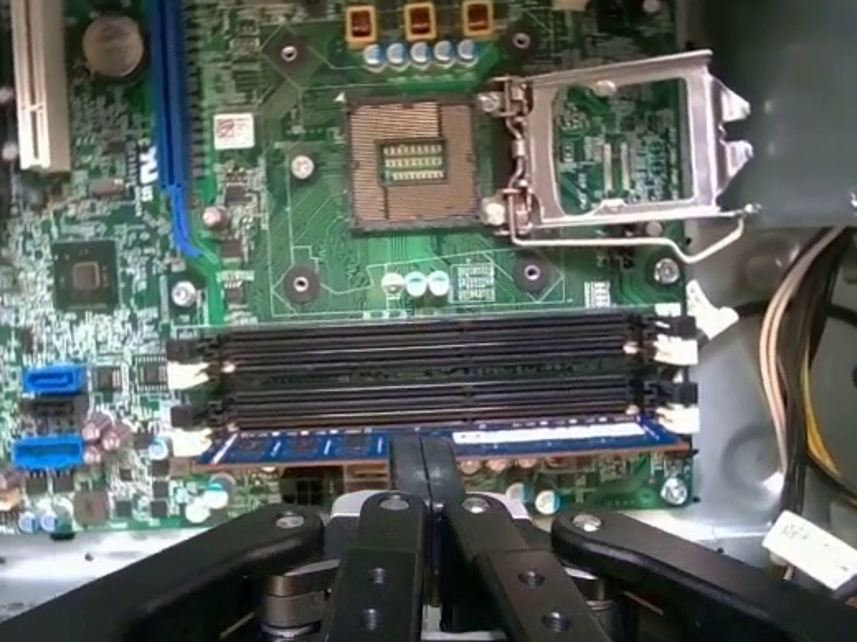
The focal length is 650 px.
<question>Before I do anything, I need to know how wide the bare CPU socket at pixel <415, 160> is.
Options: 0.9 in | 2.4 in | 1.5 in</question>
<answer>1.5 in</answer>
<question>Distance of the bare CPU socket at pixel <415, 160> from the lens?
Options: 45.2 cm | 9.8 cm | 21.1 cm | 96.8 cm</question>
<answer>21.1 cm</answer>
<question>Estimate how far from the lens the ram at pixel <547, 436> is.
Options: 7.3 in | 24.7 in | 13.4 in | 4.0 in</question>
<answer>7.3 in</answer>
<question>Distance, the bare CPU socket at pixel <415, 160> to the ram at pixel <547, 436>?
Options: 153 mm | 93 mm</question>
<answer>93 mm</answer>
